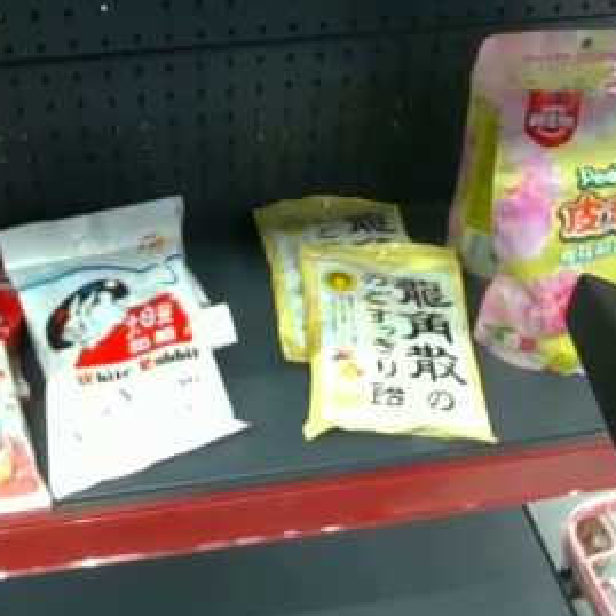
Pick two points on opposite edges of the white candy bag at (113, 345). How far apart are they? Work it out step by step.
Actual span: about 13.2 cm
Edges: (42, 361), (221, 322)
Span in pixels = sqrt((221 - 42)^2 + (361 - 322)^2) = 183 px
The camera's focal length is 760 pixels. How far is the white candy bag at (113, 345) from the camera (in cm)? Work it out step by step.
Depth = focal length * actual span / span in pixels = 760 * 13.2 / 183 = 54.8 cm
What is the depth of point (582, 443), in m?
0.531
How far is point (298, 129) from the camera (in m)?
0.641
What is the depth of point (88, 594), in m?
0.838
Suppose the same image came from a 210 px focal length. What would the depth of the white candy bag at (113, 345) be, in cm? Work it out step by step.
Depth = focal length * actual span / span in pixels = 210 * 13.2 / 183 = 15.1 cm
